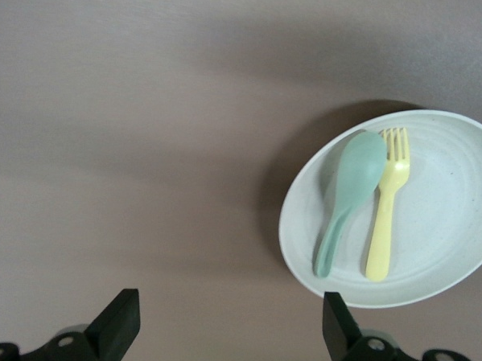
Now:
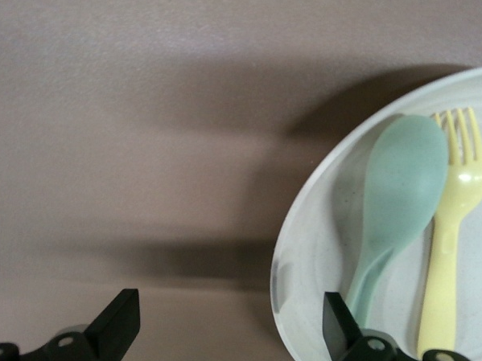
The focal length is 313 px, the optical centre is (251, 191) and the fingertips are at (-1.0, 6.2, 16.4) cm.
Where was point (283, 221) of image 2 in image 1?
[290, 186]
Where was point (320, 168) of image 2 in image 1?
[315, 156]
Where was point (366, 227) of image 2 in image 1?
[337, 193]
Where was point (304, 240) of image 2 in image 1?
[301, 198]
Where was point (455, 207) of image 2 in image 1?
[392, 183]
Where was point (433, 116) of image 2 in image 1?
[381, 132]
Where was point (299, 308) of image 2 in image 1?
[295, 240]
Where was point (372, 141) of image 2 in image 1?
[345, 144]
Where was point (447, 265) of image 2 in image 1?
[386, 220]
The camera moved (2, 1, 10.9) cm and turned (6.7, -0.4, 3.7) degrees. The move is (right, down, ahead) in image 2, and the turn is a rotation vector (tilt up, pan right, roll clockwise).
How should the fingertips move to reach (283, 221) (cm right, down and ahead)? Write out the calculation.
In image 1: (290, 186)
Lens distortion: small
Without the rotation = (290, 186) rotated by (-6.7, 0.4, -3.7) degrees = (293, 220)
Shift in x = 293 − 283 = 10 px
Pixels from centre = 293 − 251 = 42 px
Depth = (focal length × move right − pixels from centre × move ahead) ÷ shift = (313 × 2 − 42 × 10.9) ÷ 10 = (626 − 457.8) ÷ 10 = 168.2 ÷ 10 = 16.8 cm
Right of the camera = (x − centre x) × depth ÷ focal length = (283 − 251) × 16.8 ÷ 313 = 1.7 cm
Down from the camera = (y − centre y) × depth ÷ focal length = (221 − 191) × 16.8 ÷ 313 = 1.6 cm
From the fingertips = (right, down, depth) − fingertips = (1.7, 1.6, 16.8) − (-1.0, 6.2, 16.4) = (2.7, -4.6, 0.4) cm
Between the fingers? no
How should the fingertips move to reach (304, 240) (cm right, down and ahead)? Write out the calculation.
In image 1: (301, 198)
Lens distortion: small
Without the rotation = (301, 198) rotated by (-6.7, 0.4, -3.7) degrees = (305, 232)
Shift in y = 232 − 240 = -8 px, too small to triangulate
Estimated depth ≈ 16.9 cm
Right of the camera = (x − centre x) × depth ÷ focal length = (304 − 251) × 16.9 ÷ 313 = 2.9 cm
Down from the camera = (y − centre y) × depth ÷ focal length = (240 − 191) × 16.9 ÷ 313 = 2.6 cm
From the fingertips = (right, down, depth) − fingertips = (2.9, 2.6, 16.9) − (-1.0, 6.2, 16.4) = (3.9, -3.6, 0.5) cm
Between the fingers? no
